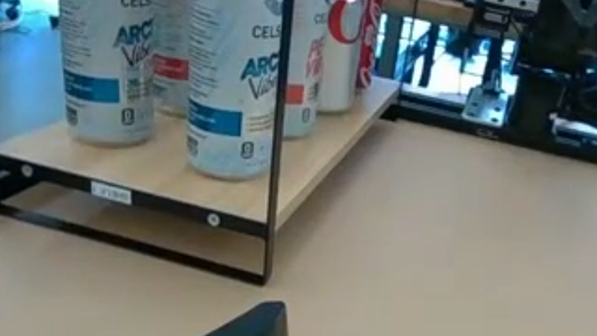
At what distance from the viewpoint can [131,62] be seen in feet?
1.525

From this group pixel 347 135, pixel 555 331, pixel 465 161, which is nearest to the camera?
pixel 555 331

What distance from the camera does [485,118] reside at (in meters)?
0.755

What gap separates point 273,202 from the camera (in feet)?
1.316

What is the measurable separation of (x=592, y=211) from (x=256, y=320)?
61.2 cm

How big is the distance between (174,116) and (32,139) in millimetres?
112

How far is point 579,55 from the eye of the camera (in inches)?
24.68

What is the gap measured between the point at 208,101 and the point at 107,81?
0.082 meters

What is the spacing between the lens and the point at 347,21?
1.827ft

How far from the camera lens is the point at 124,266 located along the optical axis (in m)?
0.430

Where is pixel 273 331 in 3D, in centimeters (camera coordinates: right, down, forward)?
(-0.4, 2.6, 9.5)

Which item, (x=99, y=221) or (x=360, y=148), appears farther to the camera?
(x=360, y=148)

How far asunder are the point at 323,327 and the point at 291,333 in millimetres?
22

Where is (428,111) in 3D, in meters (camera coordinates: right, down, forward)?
(0.172, -0.075, 0.794)

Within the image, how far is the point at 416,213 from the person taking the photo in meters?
0.570

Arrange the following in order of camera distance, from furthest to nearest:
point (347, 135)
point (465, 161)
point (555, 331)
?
point (465, 161), point (347, 135), point (555, 331)

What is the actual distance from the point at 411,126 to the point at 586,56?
26.0 cm

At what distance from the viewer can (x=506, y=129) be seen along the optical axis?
2.440ft

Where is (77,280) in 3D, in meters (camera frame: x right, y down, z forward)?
(-0.139, 0.073, 0.407)

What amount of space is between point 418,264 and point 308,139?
5.96 inches

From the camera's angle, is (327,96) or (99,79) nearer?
(99,79)

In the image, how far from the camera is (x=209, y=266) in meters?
0.437

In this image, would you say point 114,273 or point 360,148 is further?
point 360,148
